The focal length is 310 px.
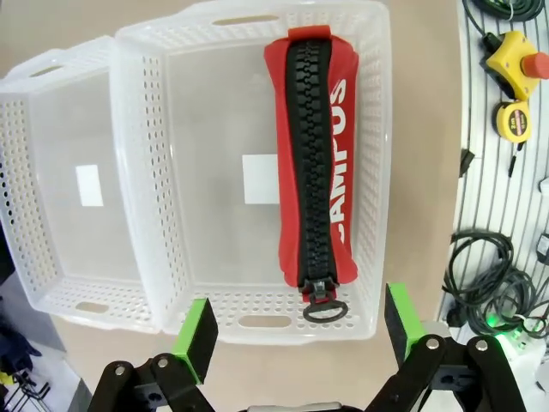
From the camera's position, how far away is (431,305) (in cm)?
34.1

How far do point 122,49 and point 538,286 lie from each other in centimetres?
76.3

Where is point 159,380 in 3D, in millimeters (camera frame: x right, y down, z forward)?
(-39, 56, 88)

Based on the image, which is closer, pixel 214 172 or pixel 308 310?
pixel 308 310

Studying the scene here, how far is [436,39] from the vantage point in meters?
0.245

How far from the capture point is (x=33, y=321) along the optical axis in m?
1.733

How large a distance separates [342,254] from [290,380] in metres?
0.264

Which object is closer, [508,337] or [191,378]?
[191,378]

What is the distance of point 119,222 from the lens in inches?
13.28

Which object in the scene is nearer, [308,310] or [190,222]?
[308,310]

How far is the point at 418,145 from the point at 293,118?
16.1cm

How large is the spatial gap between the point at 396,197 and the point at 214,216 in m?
0.191

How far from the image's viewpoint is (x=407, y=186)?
298mm

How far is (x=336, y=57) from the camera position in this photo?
7.75 inches

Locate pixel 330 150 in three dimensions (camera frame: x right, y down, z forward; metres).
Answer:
(0.035, -0.039, 0.195)

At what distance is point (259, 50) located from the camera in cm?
26.4

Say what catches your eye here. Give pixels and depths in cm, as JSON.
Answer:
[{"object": "basket", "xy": [373, 215], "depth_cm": 25.1}, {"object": "pouch", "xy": [313, 164], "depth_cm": 19.6}, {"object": "yellow stop button", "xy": [515, 64], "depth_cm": 30.1}]

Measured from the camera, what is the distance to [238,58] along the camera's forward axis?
0.880 feet
